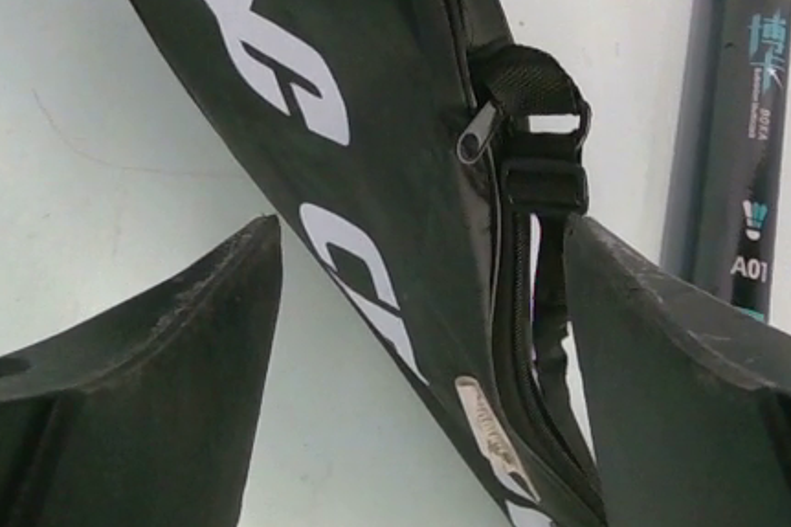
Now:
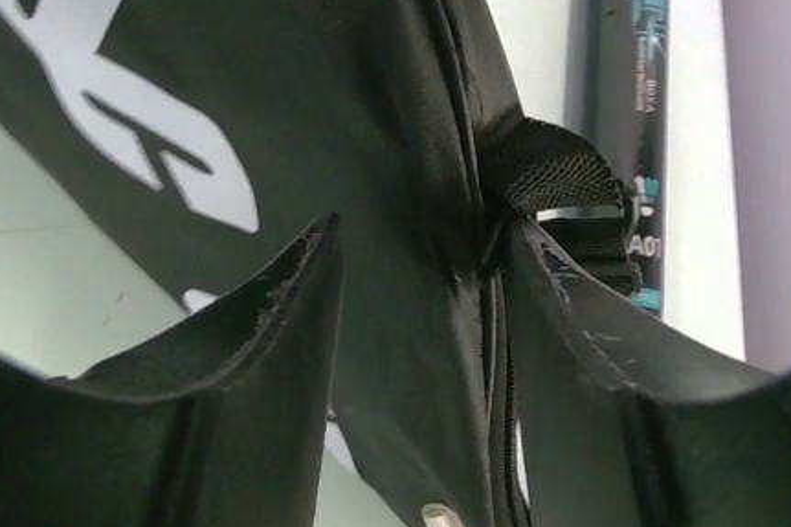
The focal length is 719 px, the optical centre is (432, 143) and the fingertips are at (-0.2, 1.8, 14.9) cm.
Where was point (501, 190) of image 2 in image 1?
[488, 84]
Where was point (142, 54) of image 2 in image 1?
[276, 7]
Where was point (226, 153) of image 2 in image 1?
[329, 79]
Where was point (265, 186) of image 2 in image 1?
[352, 103]
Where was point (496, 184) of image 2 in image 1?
[485, 81]
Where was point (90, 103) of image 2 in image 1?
[245, 49]
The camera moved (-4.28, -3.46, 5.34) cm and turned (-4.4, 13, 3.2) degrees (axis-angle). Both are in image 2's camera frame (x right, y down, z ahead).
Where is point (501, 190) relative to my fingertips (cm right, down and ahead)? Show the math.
Match in image 1: (488, 84)
Lens distortion: small
Without the rotation = (488, 84) rotated by (4.4, -13, -3.2) degrees = (319, 28)
Disparity in x = 319 - 501 = -182 px
Pixels from centre = 319 - 432 = -113 px
Depth = (focal length * move right - pixels from centre * move ahead) / disparity = (719 * (-4.28) - (-113) * 5.34) / (-182) = (-3077.32 - (-603.42)) / (-182) = -2473.9 / (-182) = 13.6 cm
Right of the camera = (x - centre x) * depth / focal length = (501 - 432) * 13.6 / 719 = 1.3 cm
Down from the camera = (y - centre y) * depth / focal length = (190 - 143) * 13.6 / 719 = 0.9 cm
Offset = (right, down, depth) - fingertips = (1.3, 0.9, 13.6) - (-0.2, 1.8, 14.9) = (1.5, -0.9, -1.3) cm
Would closing now pinch that exact spot? maybe
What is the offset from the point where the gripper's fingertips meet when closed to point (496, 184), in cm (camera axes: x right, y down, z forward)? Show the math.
Match in image 1: (485, 81)
Lens distortion: small
Without the rotation = (485, 81) rotated by (4.4, -13, -3.2) degrees = (315, 25)
Disparity in x = 315 - 496 = -181 px
Pixels from centre = 315 - 432 = -117 px
Depth = (focal length * move right - pixels from centre * move ahead) / disparity = (719 * (-4.28) - (-117) * 5.34) / (-181) = (-3077.32 - (-624.78)) / (-181) = -2452.54 / (-181) = 13.5 cm
Right of the camera = (x - centre x) * depth / focal length = (496 - 432) * 13.5 / 719 = 1.2 cm
Down from the camera = (y - centre y) * depth / focal length = (184 - 143) * 13.5 / 719 = 0.8 cm
Offset = (right, down, depth) - fingertips = (1.2, 0.8, 13.5) - (-0.2, 1.8, 14.9) = (1.4, -1.0, -1.4) cm
Would closing now pinch that exact spot? maybe
